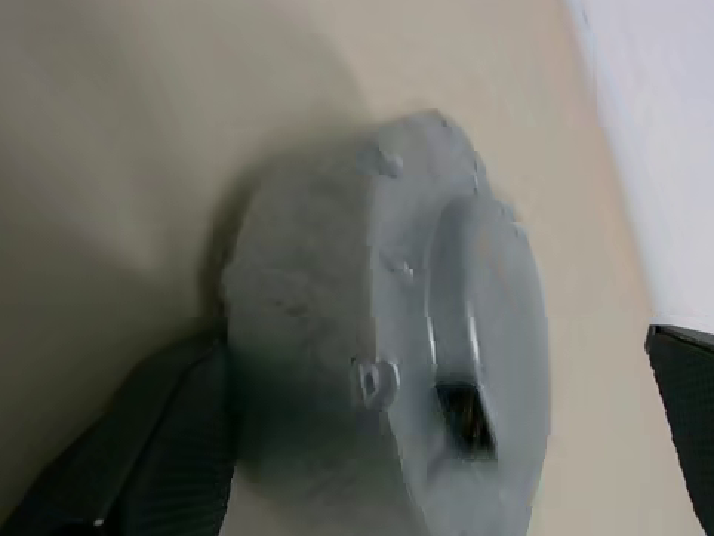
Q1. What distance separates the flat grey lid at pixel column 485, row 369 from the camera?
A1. ~8.8 cm

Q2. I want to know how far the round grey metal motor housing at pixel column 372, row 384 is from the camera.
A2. ~7.4 cm

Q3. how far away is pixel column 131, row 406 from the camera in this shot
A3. ~6.9 cm

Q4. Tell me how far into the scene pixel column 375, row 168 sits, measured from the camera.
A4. ~8.6 cm

